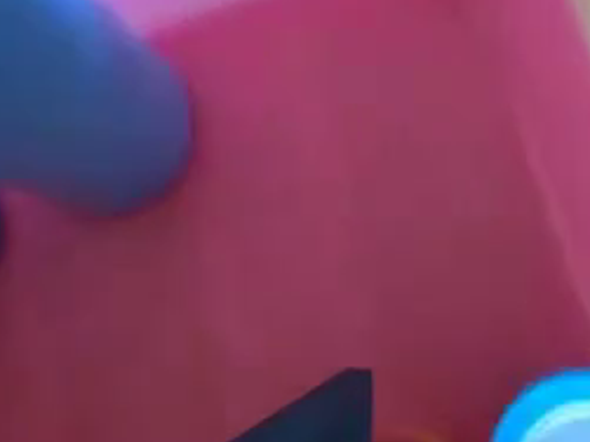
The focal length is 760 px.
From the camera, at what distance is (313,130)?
21.7cm

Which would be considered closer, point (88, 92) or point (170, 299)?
point (88, 92)

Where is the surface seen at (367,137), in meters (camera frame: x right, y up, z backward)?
(0.021, 0.023, -0.213)

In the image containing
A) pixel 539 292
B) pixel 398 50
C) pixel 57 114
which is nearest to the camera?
pixel 57 114

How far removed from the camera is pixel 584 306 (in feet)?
0.62

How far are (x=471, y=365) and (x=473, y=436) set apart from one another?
1.9 centimetres

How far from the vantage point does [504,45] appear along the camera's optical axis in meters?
0.21

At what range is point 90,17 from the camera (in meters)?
0.18

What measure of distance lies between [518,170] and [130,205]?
10.7cm

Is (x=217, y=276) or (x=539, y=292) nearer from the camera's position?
(x=539, y=292)

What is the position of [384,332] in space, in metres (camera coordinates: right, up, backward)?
(0.024, -0.030, -0.203)

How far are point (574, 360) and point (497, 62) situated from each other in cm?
8.4

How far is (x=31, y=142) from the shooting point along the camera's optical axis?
0.566ft

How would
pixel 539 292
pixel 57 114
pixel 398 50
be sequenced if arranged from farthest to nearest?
pixel 398 50 > pixel 539 292 > pixel 57 114

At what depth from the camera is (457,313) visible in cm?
19.9

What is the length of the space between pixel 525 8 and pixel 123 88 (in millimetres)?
107

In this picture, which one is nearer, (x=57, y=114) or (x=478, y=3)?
(x=57, y=114)

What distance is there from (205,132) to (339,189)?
42 mm

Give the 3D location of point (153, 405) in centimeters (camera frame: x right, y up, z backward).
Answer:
(-3.7, -5.0, -21.6)

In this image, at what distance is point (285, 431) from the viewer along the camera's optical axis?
8.4cm

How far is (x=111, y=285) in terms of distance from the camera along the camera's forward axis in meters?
0.23

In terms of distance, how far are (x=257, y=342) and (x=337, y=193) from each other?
0.05 meters

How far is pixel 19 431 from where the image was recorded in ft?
0.74
